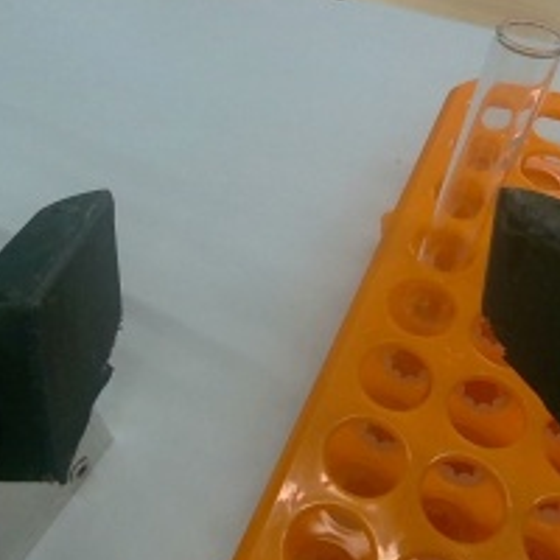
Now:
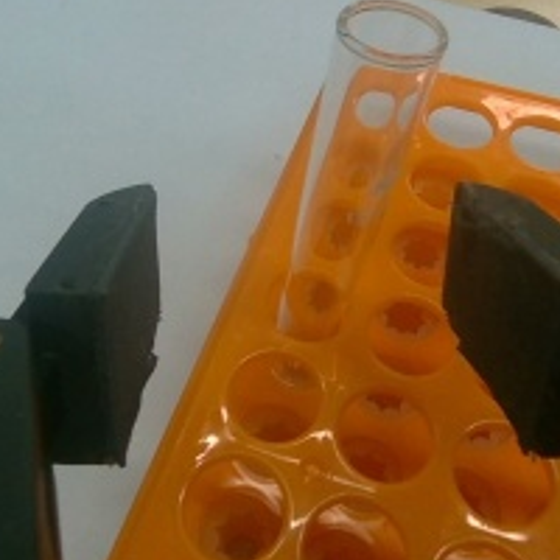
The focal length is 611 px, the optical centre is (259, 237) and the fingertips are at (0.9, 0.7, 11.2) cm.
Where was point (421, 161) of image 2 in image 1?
[529, 154]
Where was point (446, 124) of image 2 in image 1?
[548, 130]
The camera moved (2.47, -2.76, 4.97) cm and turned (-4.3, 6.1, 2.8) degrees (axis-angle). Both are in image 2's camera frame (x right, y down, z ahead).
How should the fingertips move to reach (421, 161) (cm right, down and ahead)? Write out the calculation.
Match in image 1: (529, 154)
Lens distortion: small
With the camera's turn undone = (529, 154) rotated by (4.3, -6.1, -2.8) degrees = (452, 100)
Disparity in y = 100 − 161 = -61 px
Pixels from centre = 100 − 237 = -137 px
Depth = (focal length × move down − pixels from centre × move ahead) / disparity = (611 × (-2.76) − (-137) × 4.97) / (-61) = (-1686.36 − (-680.89)) / (-61) = -1005.47 / (-61) = 16.5 cm
Right of the camera = (x − centre x) × depth / focal length = (421 − 259) × 16.5 / 611 = 4.4 cm
Down from the camera = (y − centre y) × depth / focal length = (161 − 237) × 16.5 / 611 = -2.1 cm
From the fingertips = (right, down, depth) − fingertips = (4.4, -2.1, 16.5) − (0.9, 0.7, 11.2) = (3.5, -2.8, 5.3) cm
If I closed now, would that point be between the fingertips? no
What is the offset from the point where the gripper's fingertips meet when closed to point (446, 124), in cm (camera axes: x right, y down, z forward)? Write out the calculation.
Match in image 1: (548, 130)
Lens distortion: small
With the camera's turn undone = (548, 130) rotated by (4.3, -6.1, -2.8) degrees = (470, 75)
Disparity in y = 75 − 124 = -49 px
Pixels from centre = 75 − 237 = -162 px
Depth = (focal length × move down − pixels from centre × move ahead) / disparity = (611 × (-2.76) − (-162) × 4.97) / (-49) = (-1686.36 − (-805.14)) / (-49) = -881.22 / (-49) = 18.0 cm
Right of the camera = (x − centre x) × depth / focal length = (446 − 259) × 18.0 / 611 = 5.5 cm
Down from the camera = (y − centre y) × depth / focal length = (124 − 237) × 18.0 / 611 = -3.3 cm
From the fingertips = (right, down, depth) − fingertips = (5.5, -3.3, 18.0) − (0.9, 0.7, 11.2) = (4.6, -4.0, 6.8) cm
If I closed now, would that point be between the fingertips? no
